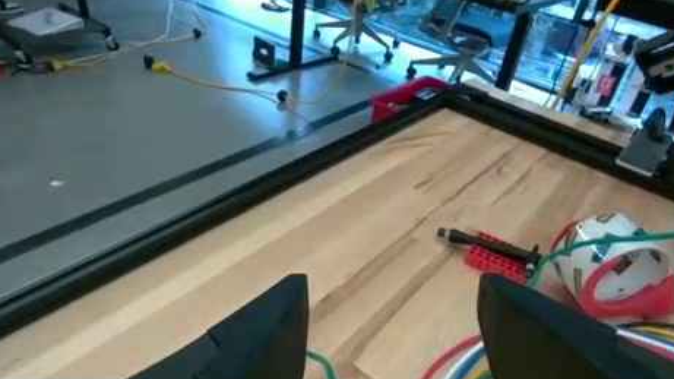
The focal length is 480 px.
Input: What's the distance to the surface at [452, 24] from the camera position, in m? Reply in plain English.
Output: From the lens, the surface at [452, 24] is about 3.070 m away.
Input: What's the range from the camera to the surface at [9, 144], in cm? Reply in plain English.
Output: In this image, the depth of the surface at [9, 144] is roughly 208.7 cm.
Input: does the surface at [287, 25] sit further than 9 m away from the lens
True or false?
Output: false
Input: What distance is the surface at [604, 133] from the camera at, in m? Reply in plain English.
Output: The depth of the surface at [604, 133] is 0.786 m.
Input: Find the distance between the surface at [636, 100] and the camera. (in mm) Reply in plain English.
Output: Along the camera's viewing axis, the surface at [636, 100] is 2994 mm out.
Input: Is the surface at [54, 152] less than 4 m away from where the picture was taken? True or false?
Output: true
